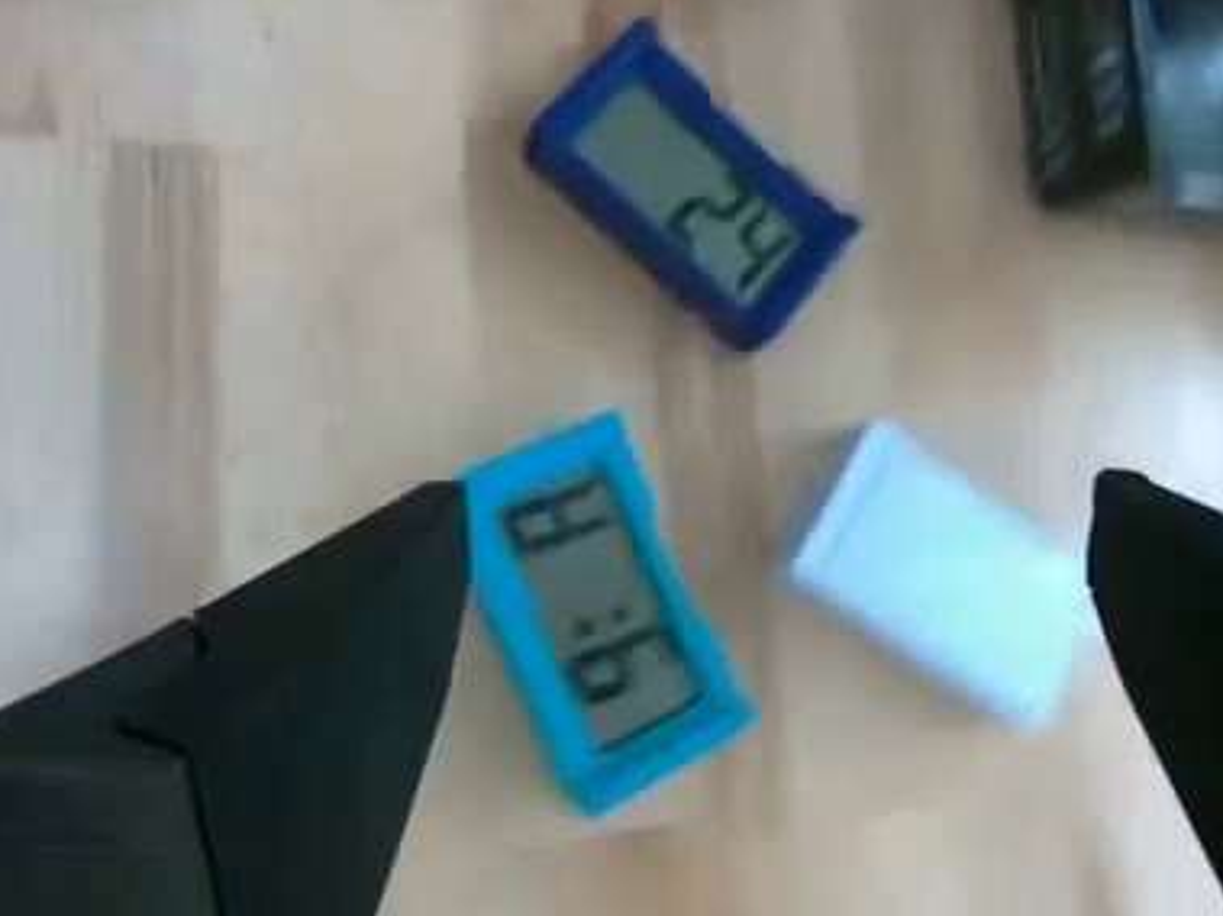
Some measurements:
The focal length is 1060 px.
Is the breadth of the small blue-framed digital clock at pixel <614, 653> smaller than 0.9 inches?
no

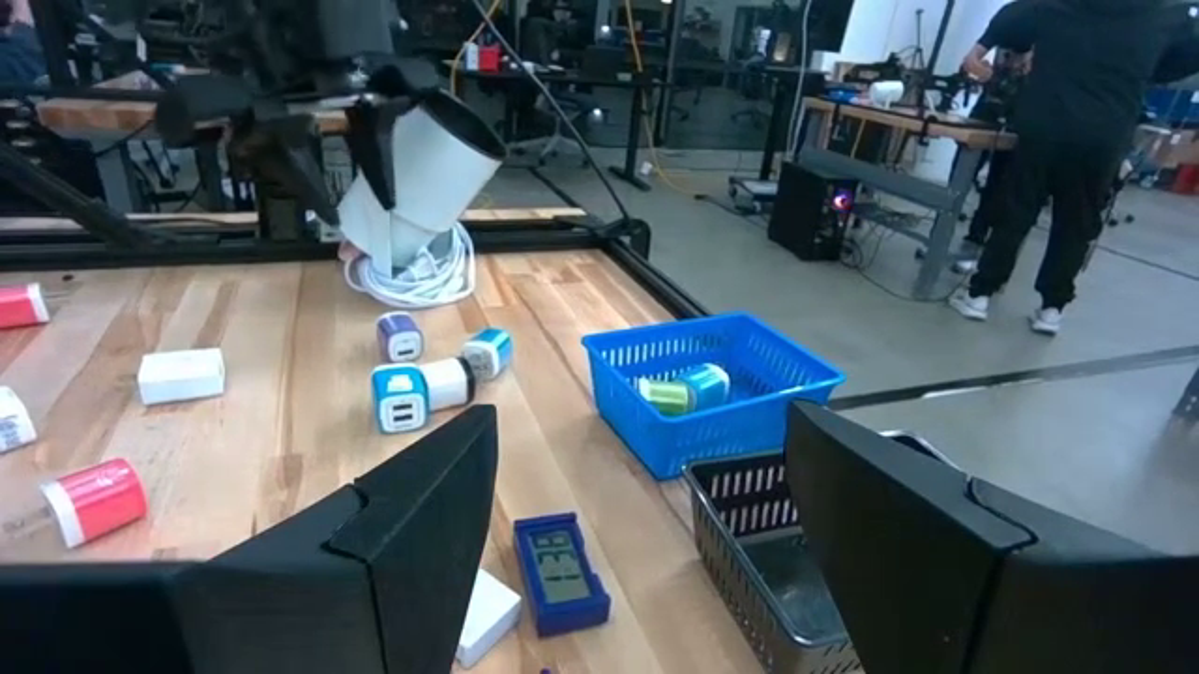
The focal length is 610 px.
Is the breadth of the blue digital clock at pixel <568, 598> smaller than 0.7 inches?
no

